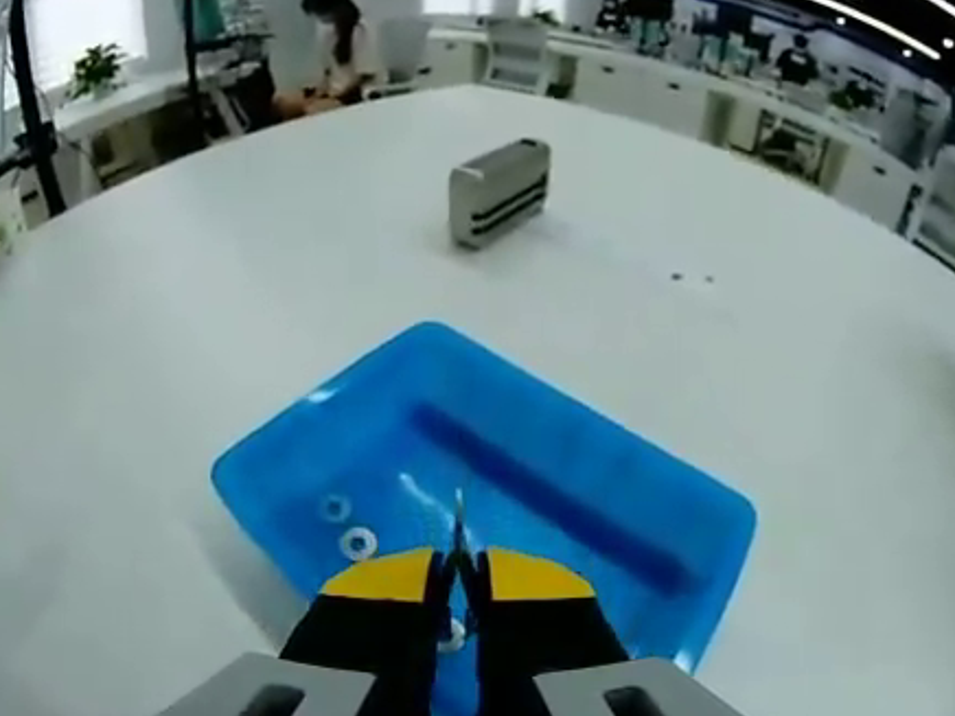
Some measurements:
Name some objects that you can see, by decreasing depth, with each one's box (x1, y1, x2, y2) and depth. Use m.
- black monitor: [716, 2, 753, 37]; 3.550 m
- office chair: [482, 18, 550, 94]; 2.485 m
- office chair: [364, 18, 429, 101]; 1.976 m
- white ring washer: [320, 493, 353, 523]; 0.190 m
- white ring washer: [340, 526, 377, 563]; 0.178 m

